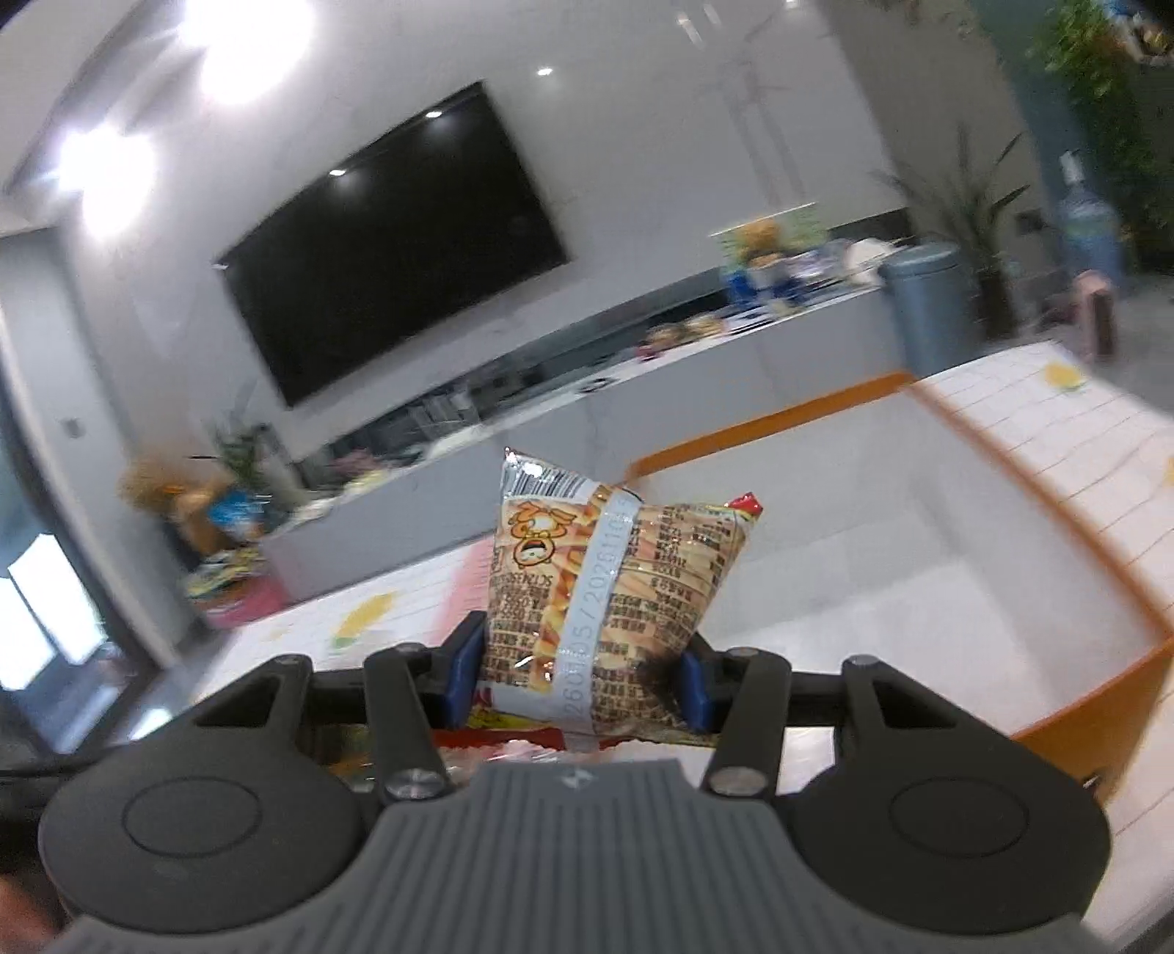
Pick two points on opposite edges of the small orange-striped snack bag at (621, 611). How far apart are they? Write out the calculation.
Actual span ~ 4.4 cm
Endpoints: (489, 587), (695, 625)
Span in the image = sqrt((695 - 489)**2 + (625 - 587)**2) = 209 px
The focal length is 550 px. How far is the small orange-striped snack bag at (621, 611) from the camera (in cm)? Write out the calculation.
Depth = focal length * actual span / span in the image = 550 * 4.4 / 209 = 11.6 cm
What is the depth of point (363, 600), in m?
0.657
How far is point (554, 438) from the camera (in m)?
1.585
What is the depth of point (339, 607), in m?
0.673
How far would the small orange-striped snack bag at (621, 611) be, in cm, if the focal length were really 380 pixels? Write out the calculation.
Depth = focal length * actual span / span in the image = 380 * 4.4 / 209 = 8.0 cm
